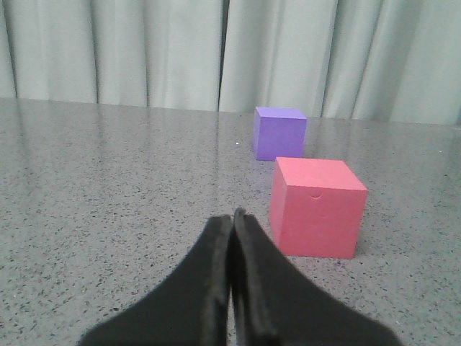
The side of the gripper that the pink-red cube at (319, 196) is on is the right.
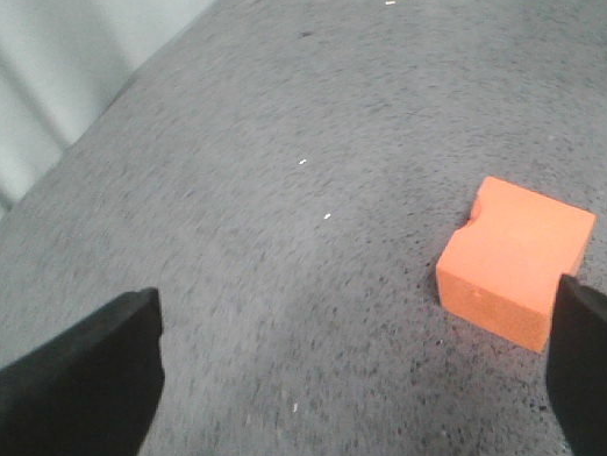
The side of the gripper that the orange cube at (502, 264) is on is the right.
